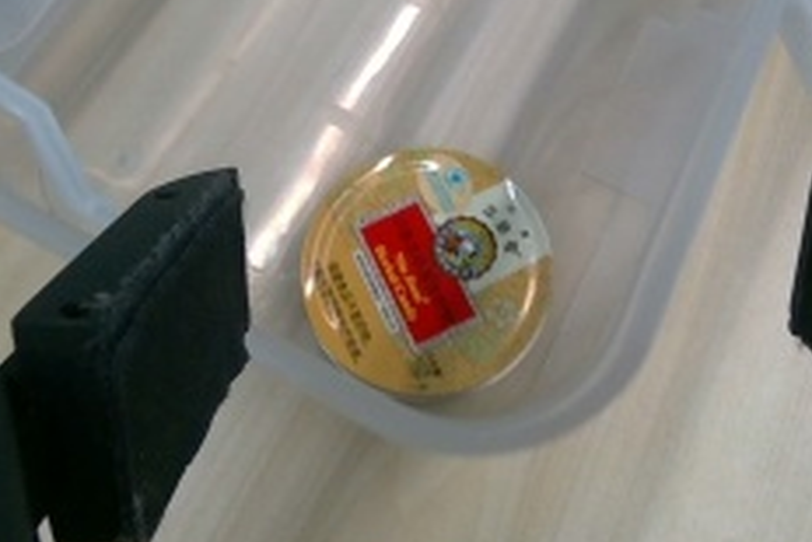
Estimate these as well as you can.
Prompt: open gripper how much for the tin (centimetres)? Round it.
Response: about 7 cm

Prompt: Next: the tin or the box, which is closer to the camera?
Response: the tin

Prompt: How far is it from the tin at (425, 271) over to the box at (694, 183) (centimetres)? Round it.
Response: about 10 cm

